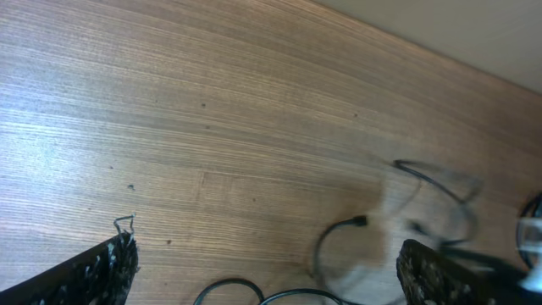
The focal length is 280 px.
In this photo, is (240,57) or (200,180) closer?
(200,180)

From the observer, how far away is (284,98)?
392 mm

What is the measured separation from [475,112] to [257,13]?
1.445ft

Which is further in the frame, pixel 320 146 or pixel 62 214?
pixel 320 146

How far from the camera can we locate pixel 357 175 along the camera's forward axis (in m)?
0.420

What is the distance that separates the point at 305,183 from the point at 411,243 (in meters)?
0.303

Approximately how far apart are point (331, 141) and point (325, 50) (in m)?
0.140

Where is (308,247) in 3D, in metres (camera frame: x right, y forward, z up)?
(0.052, 0.386, -0.133)

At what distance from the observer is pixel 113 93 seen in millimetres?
323

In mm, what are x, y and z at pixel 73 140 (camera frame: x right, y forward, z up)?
(-224, 307, 15)

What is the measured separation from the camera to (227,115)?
14.33 inches

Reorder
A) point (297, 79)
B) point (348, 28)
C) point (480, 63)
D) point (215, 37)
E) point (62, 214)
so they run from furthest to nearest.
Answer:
point (480, 63)
point (348, 28)
point (297, 79)
point (215, 37)
point (62, 214)

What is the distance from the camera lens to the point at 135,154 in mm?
326

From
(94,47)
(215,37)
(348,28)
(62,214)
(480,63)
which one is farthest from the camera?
(480,63)

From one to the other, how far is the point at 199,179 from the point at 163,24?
20.3cm

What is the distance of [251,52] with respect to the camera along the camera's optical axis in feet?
1.253

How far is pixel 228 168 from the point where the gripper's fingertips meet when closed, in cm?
27.0

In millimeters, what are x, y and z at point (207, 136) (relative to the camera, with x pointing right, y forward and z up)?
(-82, 354, 21)

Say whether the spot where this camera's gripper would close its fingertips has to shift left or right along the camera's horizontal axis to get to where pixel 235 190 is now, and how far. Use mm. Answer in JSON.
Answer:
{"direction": "left", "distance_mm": 47}

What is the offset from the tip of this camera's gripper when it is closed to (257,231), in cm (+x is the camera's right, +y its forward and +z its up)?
(-1.7, 26.9, -7.0)

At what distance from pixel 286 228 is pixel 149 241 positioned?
174 mm

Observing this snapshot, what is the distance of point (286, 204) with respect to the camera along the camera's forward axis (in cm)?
38.1

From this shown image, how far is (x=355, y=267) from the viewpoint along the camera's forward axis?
1.335ft

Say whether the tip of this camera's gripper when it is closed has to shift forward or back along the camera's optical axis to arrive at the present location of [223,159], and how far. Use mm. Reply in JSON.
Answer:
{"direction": "forward", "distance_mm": 263}

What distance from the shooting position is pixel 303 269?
1.250 ft

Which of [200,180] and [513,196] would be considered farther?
[513,196]

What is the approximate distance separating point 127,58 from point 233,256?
279 millimetres
